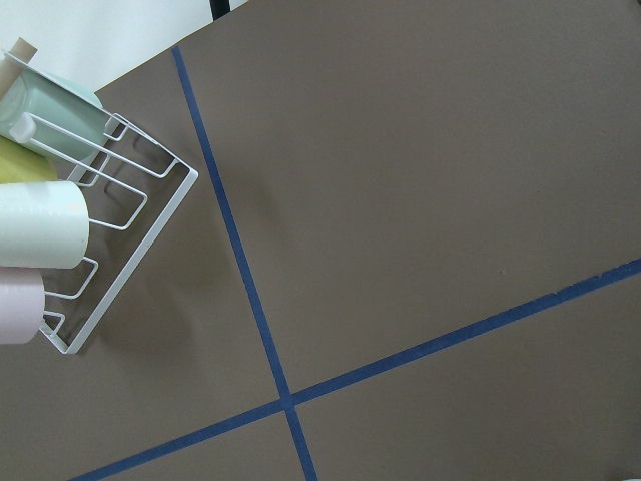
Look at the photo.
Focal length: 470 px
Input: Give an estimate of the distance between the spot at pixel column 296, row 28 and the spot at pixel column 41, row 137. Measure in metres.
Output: My estimate is 0.26 metres.
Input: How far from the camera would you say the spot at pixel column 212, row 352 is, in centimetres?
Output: 43 centimetres or so.
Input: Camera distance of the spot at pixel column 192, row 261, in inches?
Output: Maybe 18 inches.
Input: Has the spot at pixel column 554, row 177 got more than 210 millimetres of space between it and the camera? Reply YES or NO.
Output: YES
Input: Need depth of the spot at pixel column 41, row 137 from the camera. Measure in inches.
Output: Around 15 inches.
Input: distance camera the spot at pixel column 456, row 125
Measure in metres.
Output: Close to 0.40 metres.
